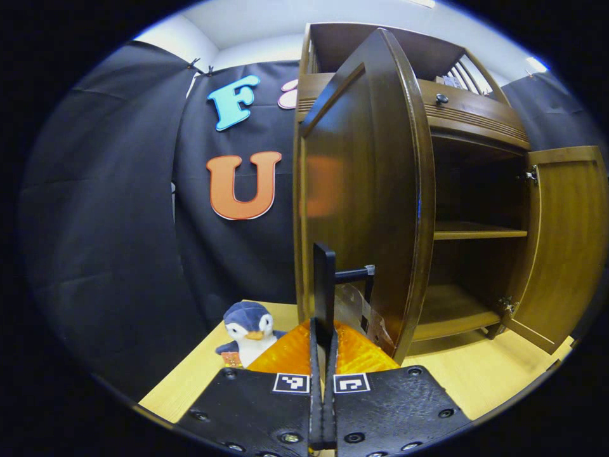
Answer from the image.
For the surface at <228, 93> and the surface at <429, 148>, which is farther from the camera?
Answer: the surface at <228, 93>
Which of these two is further from the camera: the surface at <174, 119>, the surface at <259, 312>?
Answer: the surface at <174, 119>
Depth of the surface at <269, 245> from the viewer?
Answer: roughly 73.9 cm
What distance separates the surface at <256, 350> from the camera?
Answer: roughly 31.5 cm
